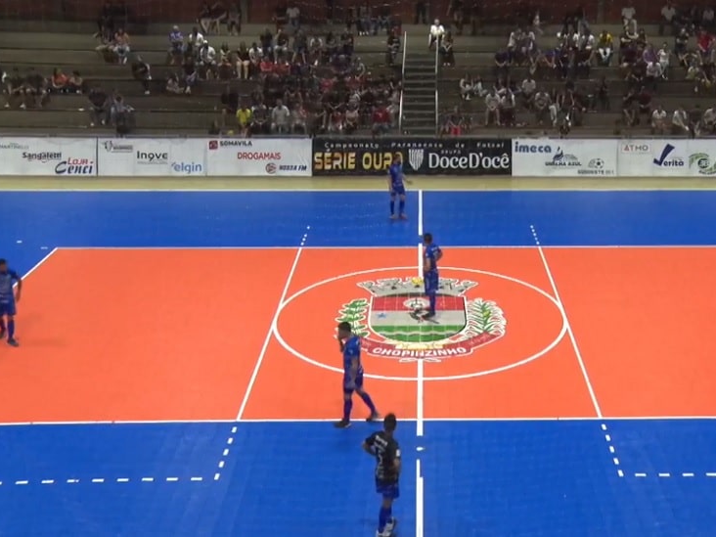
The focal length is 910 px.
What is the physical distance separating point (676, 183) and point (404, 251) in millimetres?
14660

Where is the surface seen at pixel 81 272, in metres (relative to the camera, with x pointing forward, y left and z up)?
(21.74, 6.59, -0.09)

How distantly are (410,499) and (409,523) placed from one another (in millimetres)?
627

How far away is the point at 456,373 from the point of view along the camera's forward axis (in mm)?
15413

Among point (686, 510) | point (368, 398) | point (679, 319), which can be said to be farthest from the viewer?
point (679, 319)

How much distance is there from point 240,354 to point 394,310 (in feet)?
11.8

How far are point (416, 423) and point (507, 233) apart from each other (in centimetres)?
1277

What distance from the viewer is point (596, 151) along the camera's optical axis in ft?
114

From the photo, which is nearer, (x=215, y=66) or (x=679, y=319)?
(x=679, y=319)

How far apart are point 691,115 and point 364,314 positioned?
24592mm

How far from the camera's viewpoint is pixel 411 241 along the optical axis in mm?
24654

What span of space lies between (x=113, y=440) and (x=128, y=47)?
31.7m

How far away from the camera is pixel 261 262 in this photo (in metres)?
22.4

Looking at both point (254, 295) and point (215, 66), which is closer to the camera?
point (254, 295)

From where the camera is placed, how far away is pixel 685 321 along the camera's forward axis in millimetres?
17742

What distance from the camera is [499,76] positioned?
39.7 metres

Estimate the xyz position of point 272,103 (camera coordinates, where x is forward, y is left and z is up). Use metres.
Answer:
(39.06, 3.66, 7.07)

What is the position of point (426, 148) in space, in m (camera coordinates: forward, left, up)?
(35.37, -2.67, 4.66)

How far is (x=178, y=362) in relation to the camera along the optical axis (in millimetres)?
16130

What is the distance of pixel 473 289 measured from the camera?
19.9m

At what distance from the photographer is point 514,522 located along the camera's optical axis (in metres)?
10.9

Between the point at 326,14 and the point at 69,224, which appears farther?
the point at 326,14

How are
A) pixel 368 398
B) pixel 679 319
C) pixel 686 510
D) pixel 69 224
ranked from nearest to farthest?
pixel 686 510 → pixel 368 398 → pixel 679 319 → pixel 69 224
